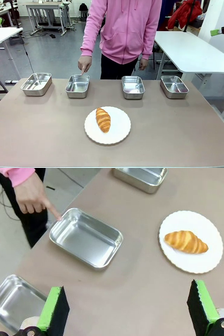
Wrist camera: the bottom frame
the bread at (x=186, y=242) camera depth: 62 centimetres
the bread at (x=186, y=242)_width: 7 centimetres
